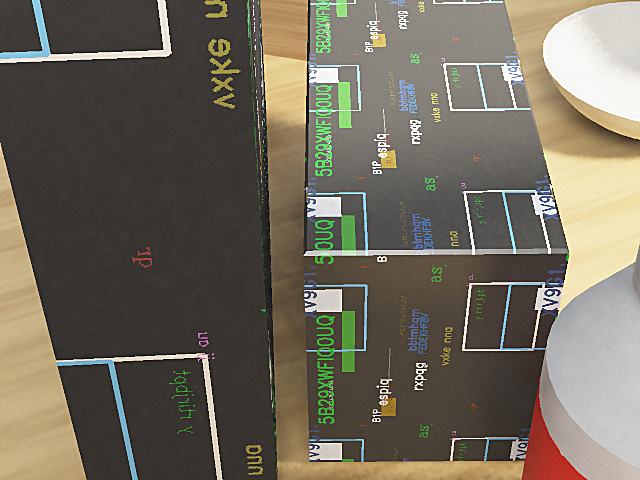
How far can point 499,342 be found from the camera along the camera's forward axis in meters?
0.260

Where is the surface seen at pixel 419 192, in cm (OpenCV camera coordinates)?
(2.4, -1.1, 25.7)

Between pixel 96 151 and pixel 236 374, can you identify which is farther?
pixel 236 374

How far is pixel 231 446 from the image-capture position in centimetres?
26.6

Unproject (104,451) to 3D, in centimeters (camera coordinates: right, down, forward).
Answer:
(-5.3, 5.2, 26.4)

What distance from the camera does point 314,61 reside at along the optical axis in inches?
11.86

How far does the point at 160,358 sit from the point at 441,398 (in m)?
0.075

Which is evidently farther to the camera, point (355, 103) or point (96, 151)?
point (355, 103)

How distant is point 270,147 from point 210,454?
15.9cm

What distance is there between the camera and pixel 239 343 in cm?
24.2

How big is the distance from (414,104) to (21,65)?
121 millimetres

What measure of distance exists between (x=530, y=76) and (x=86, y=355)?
0.253 m

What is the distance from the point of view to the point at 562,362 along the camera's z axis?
20.8cm

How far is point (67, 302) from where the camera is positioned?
0.230 meters

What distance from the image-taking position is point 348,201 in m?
0.255

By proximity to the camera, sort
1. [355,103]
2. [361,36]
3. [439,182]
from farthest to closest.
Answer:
[361,36], [355,103], [439,182]

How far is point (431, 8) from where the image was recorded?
0.322 meters
